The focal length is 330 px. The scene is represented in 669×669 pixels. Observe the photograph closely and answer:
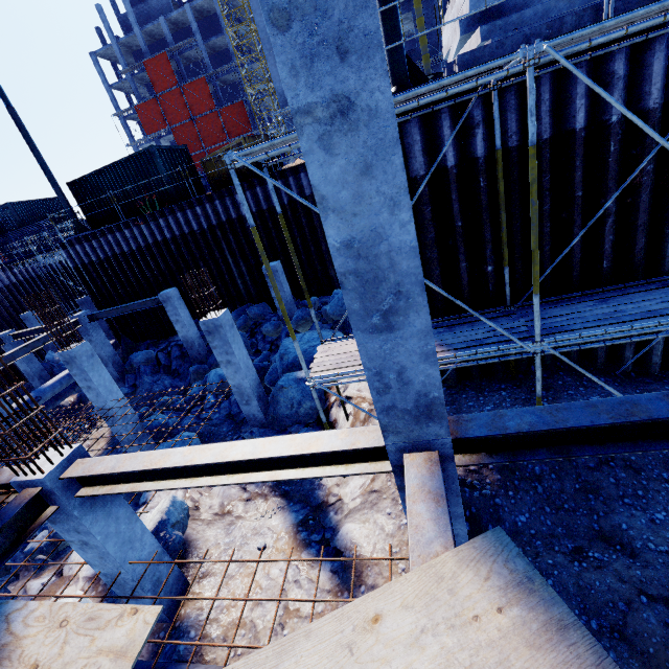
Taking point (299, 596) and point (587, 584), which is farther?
point (299, 596)

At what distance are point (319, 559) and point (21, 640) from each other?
2.91 metres

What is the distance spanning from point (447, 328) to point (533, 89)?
156 inches

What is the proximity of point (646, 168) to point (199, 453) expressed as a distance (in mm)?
8104

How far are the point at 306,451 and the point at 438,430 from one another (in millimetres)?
1421

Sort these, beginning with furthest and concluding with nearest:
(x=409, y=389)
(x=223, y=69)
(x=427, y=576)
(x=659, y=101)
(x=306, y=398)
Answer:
(x=223, y=69)
(x=306, y=398)
(x=659, y=101)
(x=409, y=389)
(x=427, y=576)

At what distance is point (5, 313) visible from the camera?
24422mm

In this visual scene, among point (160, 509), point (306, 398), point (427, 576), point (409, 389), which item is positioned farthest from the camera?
point (306, 398)

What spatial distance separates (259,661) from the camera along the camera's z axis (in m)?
2.05

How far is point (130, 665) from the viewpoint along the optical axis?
221 cm

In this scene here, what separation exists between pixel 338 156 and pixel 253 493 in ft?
27.2

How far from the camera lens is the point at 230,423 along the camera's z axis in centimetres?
1157

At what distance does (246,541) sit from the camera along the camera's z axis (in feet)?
23.0

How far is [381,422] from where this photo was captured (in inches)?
121

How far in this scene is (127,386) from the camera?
1706 centimetres

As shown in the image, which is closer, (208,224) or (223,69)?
(208,224)

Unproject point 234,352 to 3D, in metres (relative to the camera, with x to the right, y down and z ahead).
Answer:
(-2.71, 0.50, 9.09)

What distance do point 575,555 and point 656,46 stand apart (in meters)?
7.61

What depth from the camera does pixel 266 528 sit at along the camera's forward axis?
716cm

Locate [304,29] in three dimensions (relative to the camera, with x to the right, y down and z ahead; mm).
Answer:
(-166, -1695, 1860)

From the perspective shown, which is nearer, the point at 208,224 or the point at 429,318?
the point at 429,318

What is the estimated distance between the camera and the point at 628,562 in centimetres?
483

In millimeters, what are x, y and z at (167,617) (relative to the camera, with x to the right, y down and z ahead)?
(-2806, 4758, 5629)
